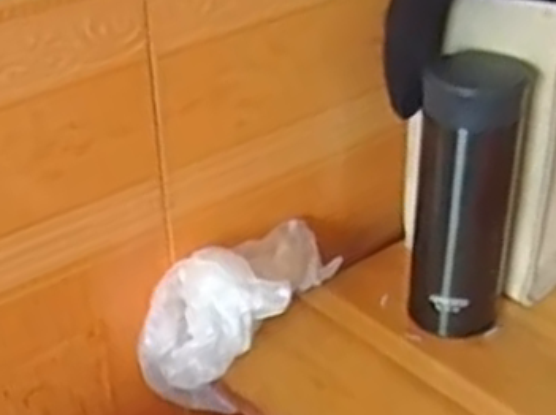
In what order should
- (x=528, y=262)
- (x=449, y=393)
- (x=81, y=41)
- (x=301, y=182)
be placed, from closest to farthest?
(x=81, y=41)
(x=449, y=393)
(x=528, y=262)
(x=301, y=182)

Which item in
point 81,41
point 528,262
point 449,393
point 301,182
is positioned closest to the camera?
point 81,41

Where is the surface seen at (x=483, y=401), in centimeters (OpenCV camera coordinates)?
(13.5, 12.7, 66.3)

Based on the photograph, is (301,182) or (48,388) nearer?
(48,388)

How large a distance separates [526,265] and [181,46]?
0.297m

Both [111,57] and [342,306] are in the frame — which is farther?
[342,306]

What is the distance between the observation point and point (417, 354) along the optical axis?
0.706m

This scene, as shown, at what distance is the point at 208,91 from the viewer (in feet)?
2.205

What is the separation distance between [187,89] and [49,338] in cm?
19.0

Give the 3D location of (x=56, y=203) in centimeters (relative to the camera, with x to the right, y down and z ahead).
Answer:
(-14.0, -0.3, 63.1)

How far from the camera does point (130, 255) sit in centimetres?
69.6

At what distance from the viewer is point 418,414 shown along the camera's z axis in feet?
2.130

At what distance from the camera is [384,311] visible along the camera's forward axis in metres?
0.745

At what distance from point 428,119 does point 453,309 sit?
13.9 cm

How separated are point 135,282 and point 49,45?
19.9 cm

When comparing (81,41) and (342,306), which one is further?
(342,306)

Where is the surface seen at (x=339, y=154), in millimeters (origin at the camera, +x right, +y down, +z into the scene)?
(51, -44, 841)

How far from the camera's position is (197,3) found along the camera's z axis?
63.7 centimetres

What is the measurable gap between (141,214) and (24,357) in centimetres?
12.3

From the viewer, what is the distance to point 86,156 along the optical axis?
629 millimetres

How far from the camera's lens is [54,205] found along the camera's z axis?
0.631m

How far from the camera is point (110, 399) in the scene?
722 mm

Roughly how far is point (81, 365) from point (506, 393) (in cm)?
28.9
